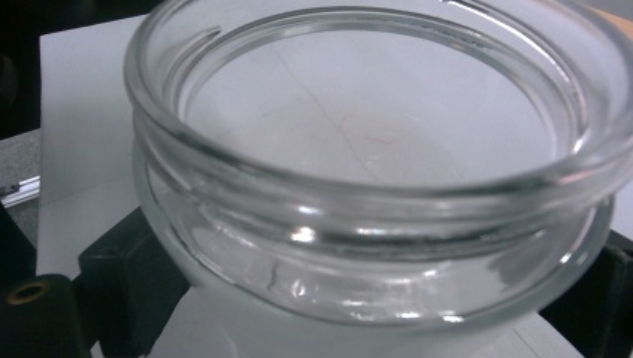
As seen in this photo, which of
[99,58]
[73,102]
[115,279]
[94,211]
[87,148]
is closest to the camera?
[115,279]

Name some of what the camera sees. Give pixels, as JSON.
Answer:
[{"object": "lidless glass jar", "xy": [373, 172]}]

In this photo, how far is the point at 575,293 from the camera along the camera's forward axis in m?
0.072

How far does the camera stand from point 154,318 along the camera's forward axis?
2.74 inches

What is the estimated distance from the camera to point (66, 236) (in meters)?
0.191

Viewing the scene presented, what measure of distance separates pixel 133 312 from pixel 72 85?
1.015 feet

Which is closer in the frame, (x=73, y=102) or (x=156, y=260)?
(x=156, y=260)

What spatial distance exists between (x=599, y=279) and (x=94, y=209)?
240mm

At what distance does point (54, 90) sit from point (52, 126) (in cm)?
5.1

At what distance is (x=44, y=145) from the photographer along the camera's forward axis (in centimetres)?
24.2

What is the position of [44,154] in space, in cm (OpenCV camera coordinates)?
(-20.0, -1.8, 23.6)

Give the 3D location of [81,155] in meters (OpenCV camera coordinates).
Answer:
(-0.170, -0.016, 0.233)

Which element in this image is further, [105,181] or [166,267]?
[105,181]

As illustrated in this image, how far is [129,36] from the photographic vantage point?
0.342 meters

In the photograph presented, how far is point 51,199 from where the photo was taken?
208 millimetres

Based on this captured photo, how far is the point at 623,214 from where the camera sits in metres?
0.199

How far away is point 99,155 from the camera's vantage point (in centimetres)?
23.3
